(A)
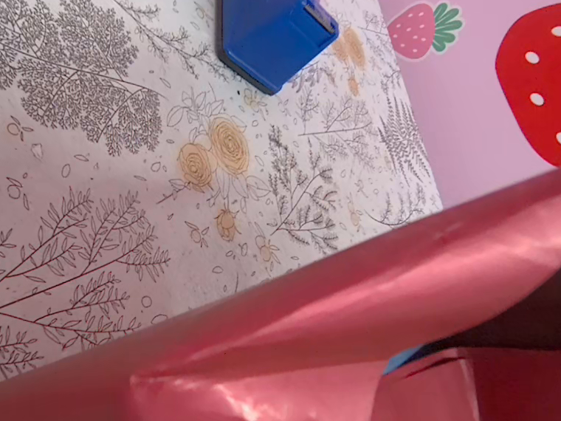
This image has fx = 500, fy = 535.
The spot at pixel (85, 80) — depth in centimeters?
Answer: 25cm
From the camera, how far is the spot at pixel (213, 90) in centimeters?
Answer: 34cm
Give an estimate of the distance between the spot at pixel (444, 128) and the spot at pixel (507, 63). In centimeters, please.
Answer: 9cm
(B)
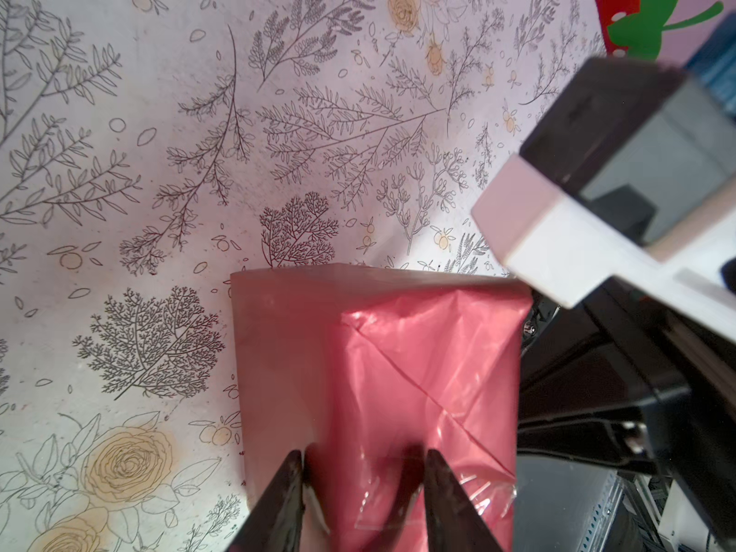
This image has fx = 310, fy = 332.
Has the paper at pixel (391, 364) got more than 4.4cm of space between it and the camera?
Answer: Yep
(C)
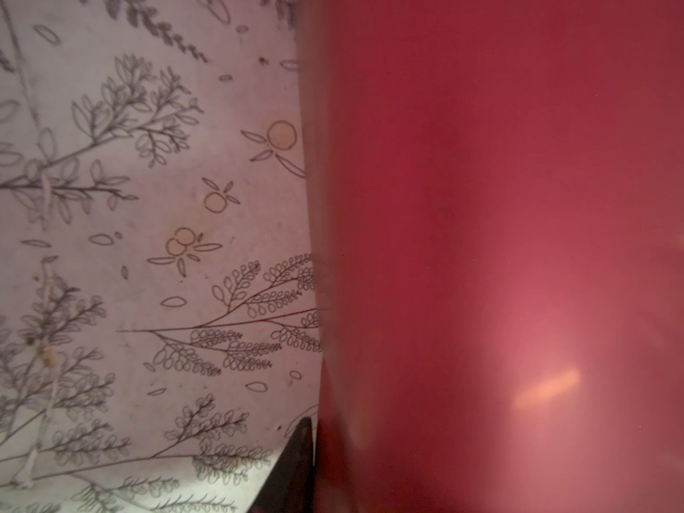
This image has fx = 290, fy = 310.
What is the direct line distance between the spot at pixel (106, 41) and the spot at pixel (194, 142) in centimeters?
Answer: 3cm
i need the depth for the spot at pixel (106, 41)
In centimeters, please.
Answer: 8cm
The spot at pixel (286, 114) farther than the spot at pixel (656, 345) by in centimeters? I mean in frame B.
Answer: 8cm
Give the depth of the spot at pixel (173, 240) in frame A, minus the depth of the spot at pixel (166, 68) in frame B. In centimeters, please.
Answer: 11cm
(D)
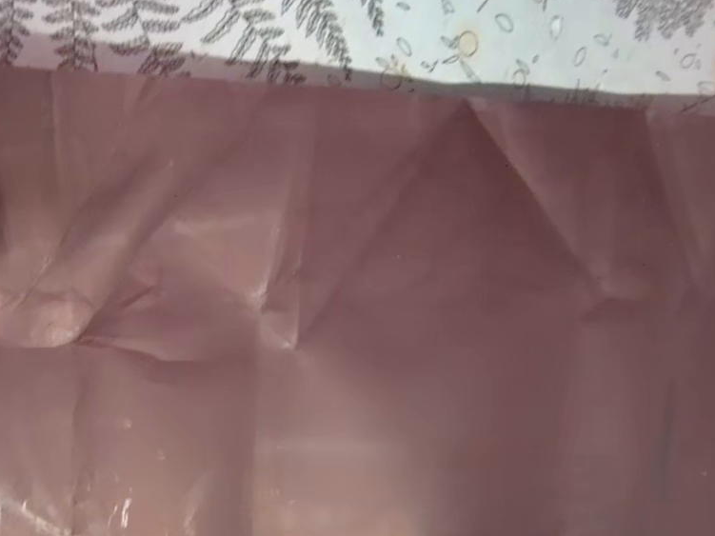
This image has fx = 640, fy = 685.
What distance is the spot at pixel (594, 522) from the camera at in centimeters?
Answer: 32cm
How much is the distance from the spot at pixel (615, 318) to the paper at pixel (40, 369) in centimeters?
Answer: 24cm
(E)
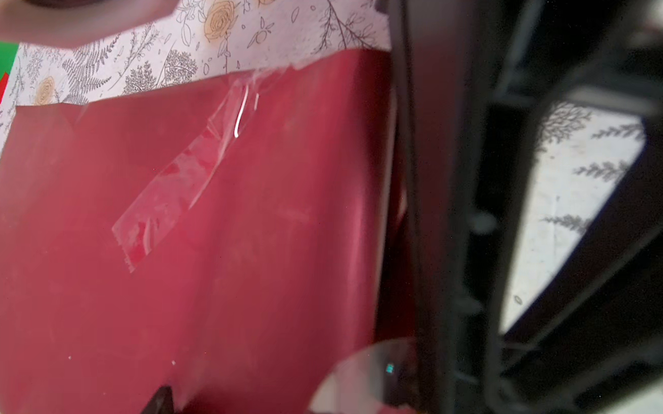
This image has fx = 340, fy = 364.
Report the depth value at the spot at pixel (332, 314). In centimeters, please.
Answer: 7cm
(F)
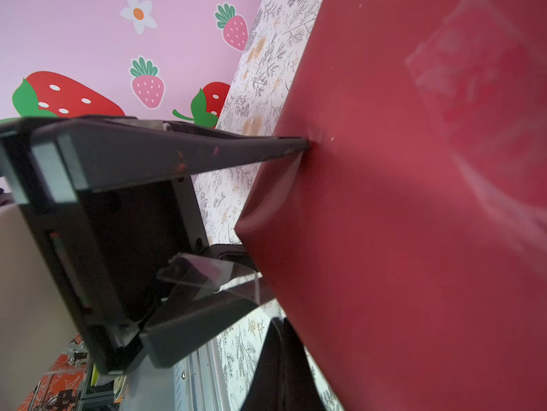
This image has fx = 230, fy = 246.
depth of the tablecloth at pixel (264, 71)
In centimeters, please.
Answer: 37cm
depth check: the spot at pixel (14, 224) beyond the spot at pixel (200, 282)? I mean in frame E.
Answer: Yep
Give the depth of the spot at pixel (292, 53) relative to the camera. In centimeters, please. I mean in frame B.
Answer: 19cm
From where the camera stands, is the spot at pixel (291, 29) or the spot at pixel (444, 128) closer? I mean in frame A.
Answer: The spot at pixel (291, 29)
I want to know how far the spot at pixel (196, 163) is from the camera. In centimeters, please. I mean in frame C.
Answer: 9cm
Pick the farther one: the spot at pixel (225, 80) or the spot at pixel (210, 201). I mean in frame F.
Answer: The spot at pixel (225, 80)
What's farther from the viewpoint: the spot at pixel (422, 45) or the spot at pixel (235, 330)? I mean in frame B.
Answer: The spot at pixel (422, 45)
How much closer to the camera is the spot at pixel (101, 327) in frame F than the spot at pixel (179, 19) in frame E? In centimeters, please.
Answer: 15cm
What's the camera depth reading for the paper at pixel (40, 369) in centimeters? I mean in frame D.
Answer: 16cm
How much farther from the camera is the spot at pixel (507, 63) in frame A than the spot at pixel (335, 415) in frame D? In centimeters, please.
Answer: 44cm
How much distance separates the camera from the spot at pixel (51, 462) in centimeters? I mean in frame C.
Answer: 9cm
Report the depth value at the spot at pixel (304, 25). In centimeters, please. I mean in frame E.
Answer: 20cm
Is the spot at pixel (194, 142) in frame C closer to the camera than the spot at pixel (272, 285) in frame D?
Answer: Yep
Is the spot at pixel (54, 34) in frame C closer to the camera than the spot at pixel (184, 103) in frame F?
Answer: Yep
